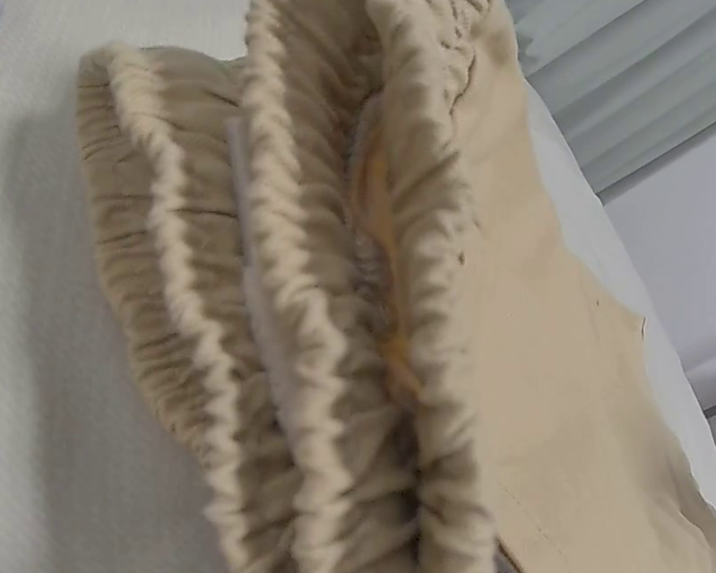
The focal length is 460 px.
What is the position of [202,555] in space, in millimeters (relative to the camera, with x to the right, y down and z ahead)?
(-26, 46, 71)

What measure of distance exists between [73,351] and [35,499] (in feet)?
0.081

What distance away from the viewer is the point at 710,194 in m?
1.717

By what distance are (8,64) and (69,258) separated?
0.049m

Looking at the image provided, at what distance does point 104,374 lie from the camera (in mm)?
73

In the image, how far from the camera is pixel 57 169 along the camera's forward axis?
8.1 cm

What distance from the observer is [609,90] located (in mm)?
1500

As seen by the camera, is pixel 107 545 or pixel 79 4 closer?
pixel 107 545

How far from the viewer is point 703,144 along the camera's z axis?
1720mm

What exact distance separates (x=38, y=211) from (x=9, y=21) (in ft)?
0.176

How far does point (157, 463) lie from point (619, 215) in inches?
89.96

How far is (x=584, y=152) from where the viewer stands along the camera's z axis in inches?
68.32

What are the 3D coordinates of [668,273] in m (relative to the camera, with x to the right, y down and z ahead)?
(1.401, -0.044, 1.848)

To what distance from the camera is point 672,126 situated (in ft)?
5.405

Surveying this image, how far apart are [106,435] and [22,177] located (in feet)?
0.164

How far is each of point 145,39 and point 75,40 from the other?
0.024 m

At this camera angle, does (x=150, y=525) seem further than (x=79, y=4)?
No

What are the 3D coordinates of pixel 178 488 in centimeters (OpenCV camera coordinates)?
(-3.1, 3.5, 7.4)

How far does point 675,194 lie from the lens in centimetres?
181.2

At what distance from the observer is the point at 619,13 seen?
1218 millimetres
